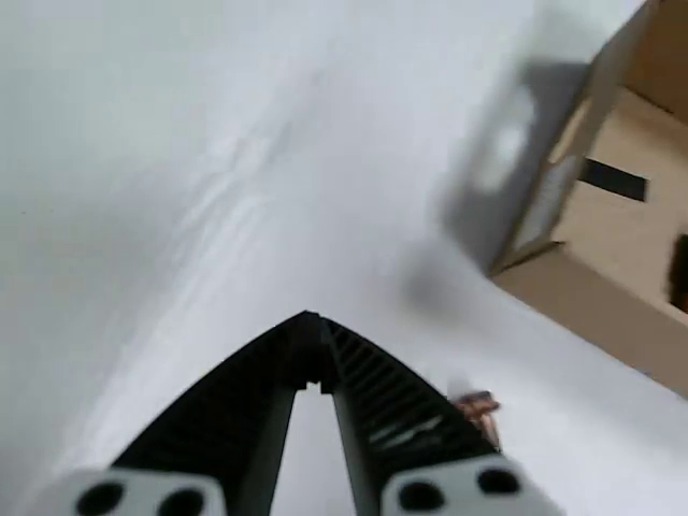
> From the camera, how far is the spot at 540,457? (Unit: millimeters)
257 millimeters
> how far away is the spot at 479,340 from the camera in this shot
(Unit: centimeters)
27.1 centimeters
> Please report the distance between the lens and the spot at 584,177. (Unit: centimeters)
32.0 centimeters
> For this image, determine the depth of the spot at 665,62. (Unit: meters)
0.318 meters
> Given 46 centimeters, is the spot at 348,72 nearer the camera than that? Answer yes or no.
Yes
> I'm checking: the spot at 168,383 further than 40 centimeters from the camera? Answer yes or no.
No
